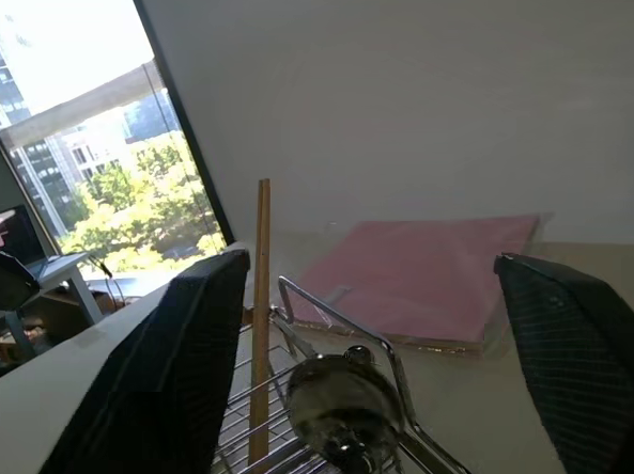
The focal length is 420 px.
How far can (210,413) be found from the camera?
0.234ft

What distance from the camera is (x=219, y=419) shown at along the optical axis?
7.6cm

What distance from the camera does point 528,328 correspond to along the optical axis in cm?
8.8

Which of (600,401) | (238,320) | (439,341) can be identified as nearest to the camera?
(600,401)

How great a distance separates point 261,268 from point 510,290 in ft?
0.636

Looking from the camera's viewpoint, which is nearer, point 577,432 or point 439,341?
point 577,432

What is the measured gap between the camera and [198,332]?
68 millimetres

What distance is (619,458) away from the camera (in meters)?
0.064

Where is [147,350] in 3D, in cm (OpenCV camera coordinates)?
(-2.5, 1.7, 6.2)

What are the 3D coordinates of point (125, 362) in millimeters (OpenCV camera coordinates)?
(-28, 18, 61)

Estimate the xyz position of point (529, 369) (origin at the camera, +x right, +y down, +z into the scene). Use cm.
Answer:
(4.4, 2.8, 8.9)

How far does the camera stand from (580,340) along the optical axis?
0.232ft

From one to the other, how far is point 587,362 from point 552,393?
0.014m

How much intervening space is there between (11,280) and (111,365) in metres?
0.152

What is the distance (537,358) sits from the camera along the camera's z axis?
85 mm

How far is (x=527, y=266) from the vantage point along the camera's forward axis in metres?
0.087

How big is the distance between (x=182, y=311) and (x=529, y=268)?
68 mm

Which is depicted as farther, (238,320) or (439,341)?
(439,341)

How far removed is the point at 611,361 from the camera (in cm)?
6.4

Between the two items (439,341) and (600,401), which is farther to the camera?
(439,341)

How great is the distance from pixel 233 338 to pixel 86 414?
0.105 feet

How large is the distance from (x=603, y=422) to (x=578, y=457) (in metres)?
0.010

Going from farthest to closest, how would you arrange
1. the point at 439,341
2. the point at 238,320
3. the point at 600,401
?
the point at 439,341 > the point at 238,320 > the point at 600,401
